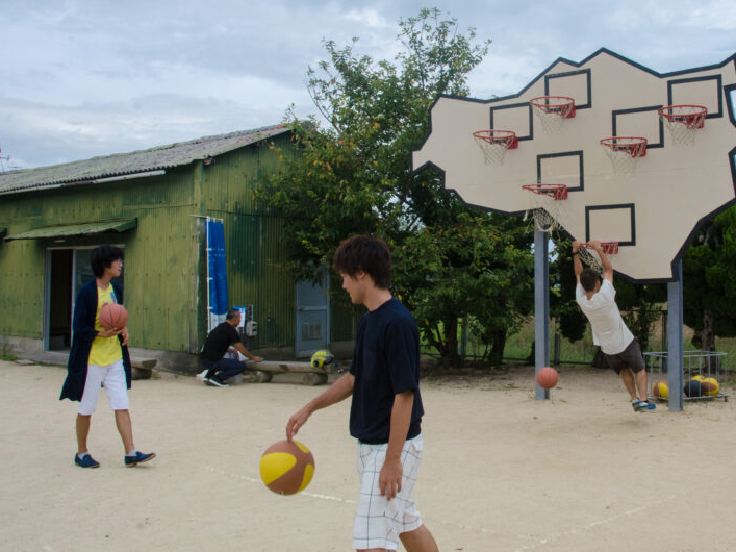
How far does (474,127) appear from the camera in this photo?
1024 cm

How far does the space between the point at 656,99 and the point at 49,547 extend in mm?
8174

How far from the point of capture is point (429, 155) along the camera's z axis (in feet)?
34.5

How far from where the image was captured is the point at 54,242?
15170 millimetres

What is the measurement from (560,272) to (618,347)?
17.1 feet

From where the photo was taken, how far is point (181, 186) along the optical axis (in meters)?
12.7

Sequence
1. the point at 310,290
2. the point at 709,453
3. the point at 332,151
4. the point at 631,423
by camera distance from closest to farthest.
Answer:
the point at 709,453, the point at 631,423, the point at 332,151, the point at 310,290

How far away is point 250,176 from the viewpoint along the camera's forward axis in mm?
13404

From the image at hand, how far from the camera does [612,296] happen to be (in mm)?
7713

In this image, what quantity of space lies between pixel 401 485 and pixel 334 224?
9.46 metres

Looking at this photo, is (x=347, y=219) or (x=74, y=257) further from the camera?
(x=74, y=257)

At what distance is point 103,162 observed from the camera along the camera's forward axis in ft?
54.1

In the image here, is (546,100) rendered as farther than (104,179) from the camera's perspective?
No

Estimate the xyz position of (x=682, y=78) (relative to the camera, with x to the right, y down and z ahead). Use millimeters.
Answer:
(3891, -2441, 8749)

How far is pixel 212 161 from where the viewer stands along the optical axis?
12.6 m

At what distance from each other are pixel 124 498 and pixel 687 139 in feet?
24.3

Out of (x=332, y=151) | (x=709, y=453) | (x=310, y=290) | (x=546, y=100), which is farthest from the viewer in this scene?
(x=310, y=290)

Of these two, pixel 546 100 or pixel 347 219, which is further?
pixel 347 219

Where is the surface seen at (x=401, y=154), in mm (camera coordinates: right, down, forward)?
(569, -2069, 12119)

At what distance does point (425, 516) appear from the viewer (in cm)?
485

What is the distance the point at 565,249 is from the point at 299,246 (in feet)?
16.0

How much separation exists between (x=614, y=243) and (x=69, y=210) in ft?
36.1

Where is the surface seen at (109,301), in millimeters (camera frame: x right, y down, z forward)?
(-2306, 228, 6381)
